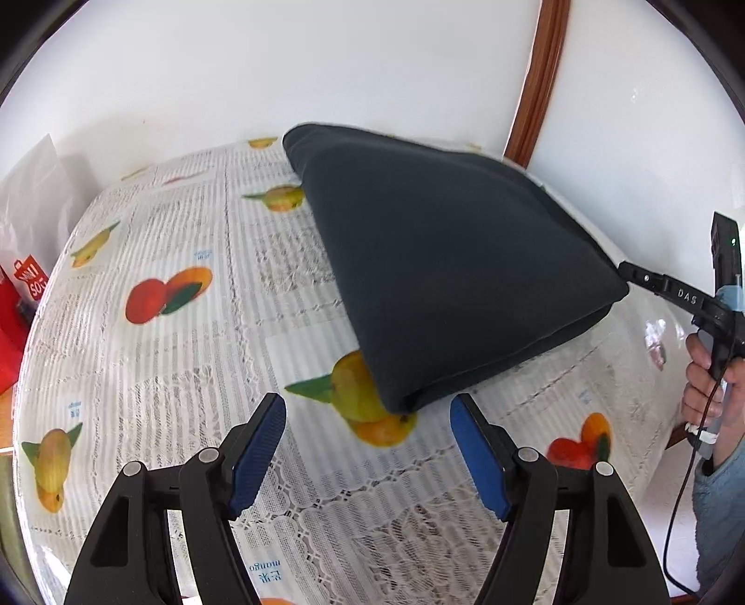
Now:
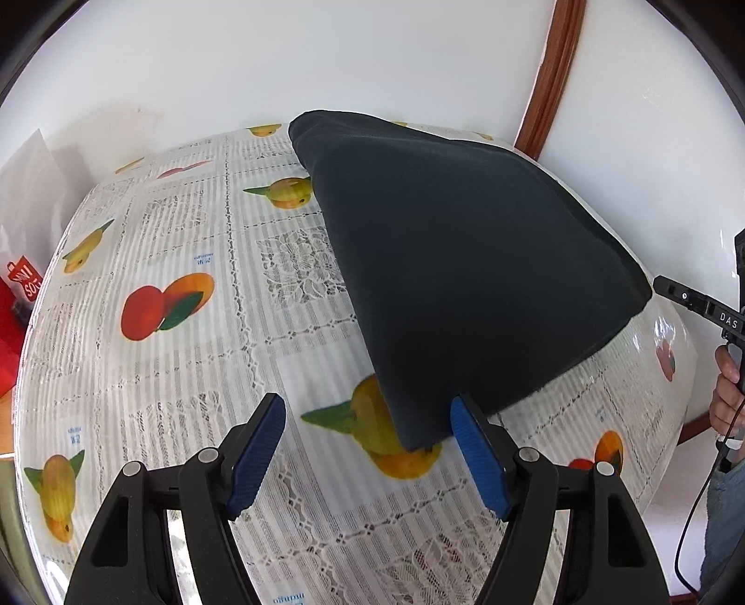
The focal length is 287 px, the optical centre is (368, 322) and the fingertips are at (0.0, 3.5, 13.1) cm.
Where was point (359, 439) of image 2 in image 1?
[337, 407]
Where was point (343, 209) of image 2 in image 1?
[332, 210]
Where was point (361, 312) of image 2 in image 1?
[350, 304]
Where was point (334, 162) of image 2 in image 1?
[322, 166]
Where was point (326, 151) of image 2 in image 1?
[315, 155]
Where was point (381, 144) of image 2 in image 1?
[367, 150]
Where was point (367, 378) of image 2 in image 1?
[348, 355]
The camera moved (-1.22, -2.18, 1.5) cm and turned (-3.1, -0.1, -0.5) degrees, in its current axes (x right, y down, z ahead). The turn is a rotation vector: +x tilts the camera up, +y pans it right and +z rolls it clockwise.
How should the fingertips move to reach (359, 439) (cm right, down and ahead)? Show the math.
Match in image 1: (337, 407)
Lens distortion: small
With the camera's turn undone = (337, 407) rotated by (3.1, 0.1, 0.5) degrees = (337, 390)
Shift in y = 390 − 439 = -49 px
Pixels from centre = 390 − 322 = 68 px
Depth = (focal length × move down − pixels from centre × move ahead) / shift = (287 × (-2.18) − 68 × 1.5) / (-49) = (-625.66 − 102) / (-49) = -727.66 / (-49) = 14.9 cm
Right of the camera ≈ -0.5 cm
Down from the camera ≈ 6.4 cm
From the fingertips = (right, down, depth) − fingertips = (-0.5, 6.4, 14.9) − (0.0, 3.5, 13.1) = (-0.5, 2.9, 1.8) cm
Would the fingertips close on that exact spot? no
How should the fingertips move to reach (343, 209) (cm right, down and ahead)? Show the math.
Match in image 1: (332, 210)
Lens distortion: too large to triangulate
Depth by eye ≈ 17.6 cm
Right of the camera ≈ -1.6 cm
Down from the camera ≈ -7.4 cm
From the fingertips = (right, down, depth) − fingertips = (-1.6, -7.4, 17.6) − (0.0, 3.5, 13.1) = (-1.6, -10.9, 4.5) cm
Would the fingertips close on that exact spot? no
